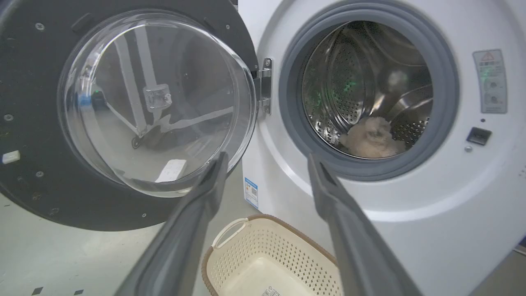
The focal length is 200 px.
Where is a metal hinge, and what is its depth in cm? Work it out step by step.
Location: (264, 76)
Opposite edges: (262, 110), (263, 61)
Size in pixels = √((263 − 262)² + (110 − 61)²) = 49 px
Physical size ≈ 12.4 cm
Depth = focal length × physical size ÷ size in pixels = 200 × 12.4 ÷ 49 = 50.6 cm
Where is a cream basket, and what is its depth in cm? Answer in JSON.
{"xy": [267, 262], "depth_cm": 59.8}
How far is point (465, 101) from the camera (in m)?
0.268
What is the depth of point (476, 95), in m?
0.257
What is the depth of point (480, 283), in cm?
30.3
